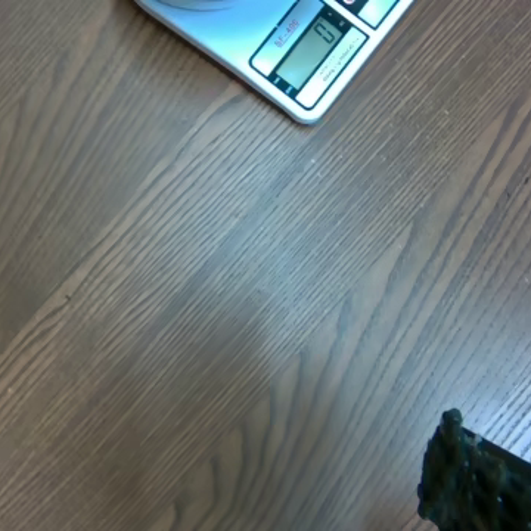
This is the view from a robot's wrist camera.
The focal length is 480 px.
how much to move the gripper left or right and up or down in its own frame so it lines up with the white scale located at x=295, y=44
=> 66 millimetres right and 65 millimetres up
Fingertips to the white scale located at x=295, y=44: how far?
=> 305 millimetres
